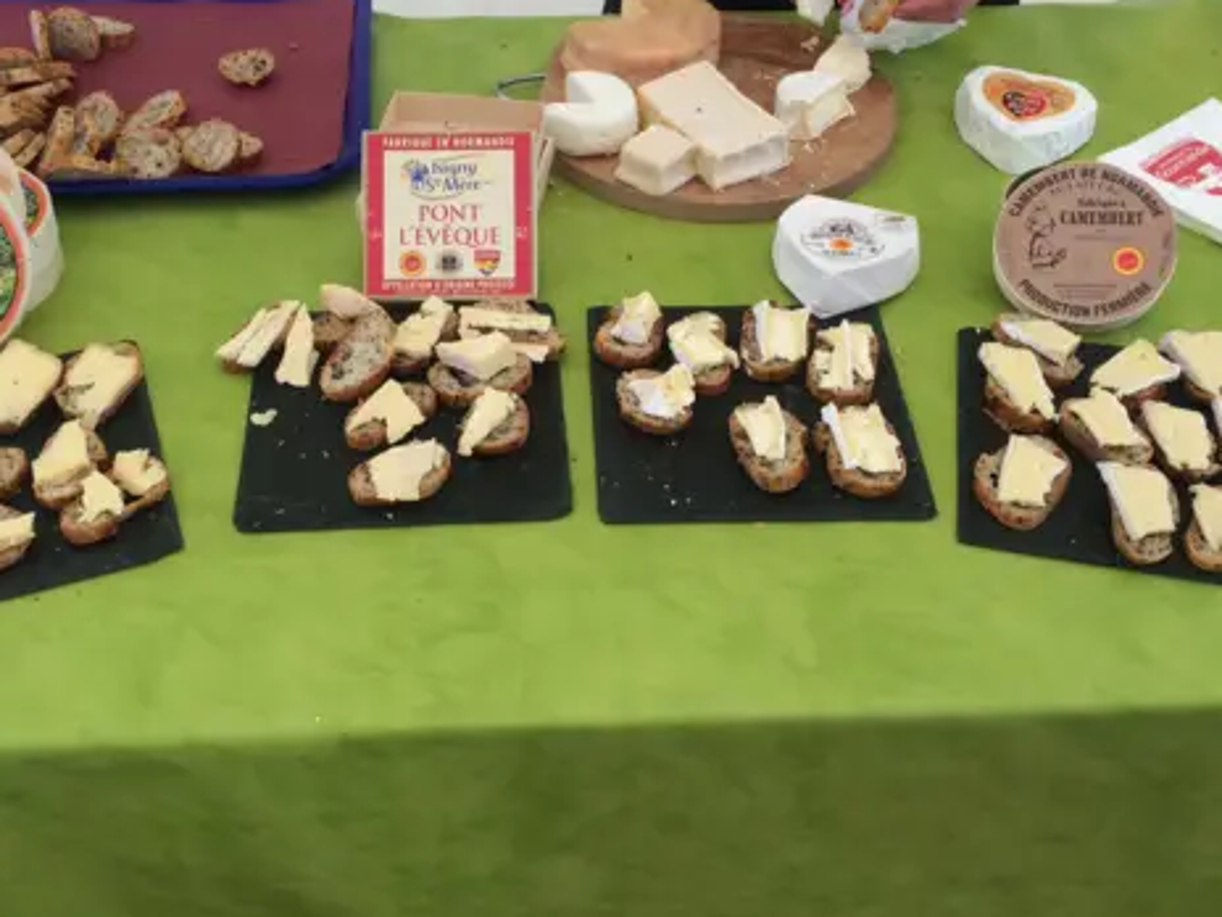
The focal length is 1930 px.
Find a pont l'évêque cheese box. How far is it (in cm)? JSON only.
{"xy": [454, 198], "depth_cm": 119.5}
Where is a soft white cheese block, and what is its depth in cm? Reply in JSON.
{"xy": [844, 254], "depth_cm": 119.7}
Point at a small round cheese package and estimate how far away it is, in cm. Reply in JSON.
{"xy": [1023, 117], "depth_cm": 131.3}
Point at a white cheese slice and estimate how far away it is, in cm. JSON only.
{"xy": [717, 125], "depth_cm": 127.8}
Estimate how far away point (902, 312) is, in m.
1.211
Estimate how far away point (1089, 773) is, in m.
1.029
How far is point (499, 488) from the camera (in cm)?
109.7
